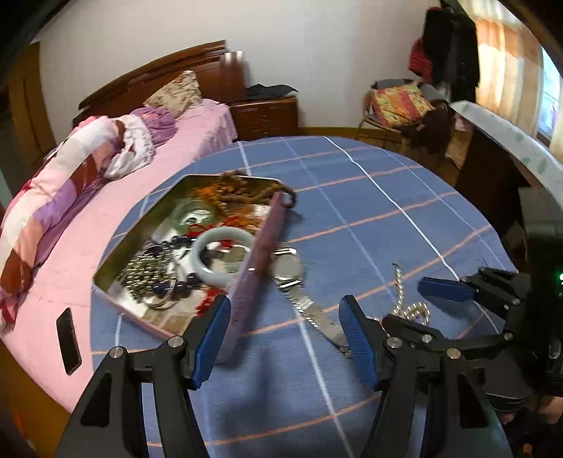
Question: Tell me the distance from the viewpoint to point column 360, row 147. Reply in plain English.
Answer: Roughly 395 mm from the viewpoint.

Question: Which sits in front relative to the camera, point column 464, row 215 or point column 236, row 72? Reply in plain English.
Answer: I'd say point column 464, row 215.

Question: Quick one: point column 225, row 278 nearer the lens than point column 172, row 92? Reply YES or NO.
Answer: YES

Question: What's the distance to point column 265, row 287 from the camera position? Reply in plain English.
Answer: I'd estimate 204 mm.

Question: How far apart, point to point, are point column 463, row 212 and point column 265, row 287? Reply in plain English.
Answer: About 318 mm apart.

Question: Looking at this photo, what's the depth of point column 463, row 212? Reply in plain English.
Answer: It's about 252 mm away.

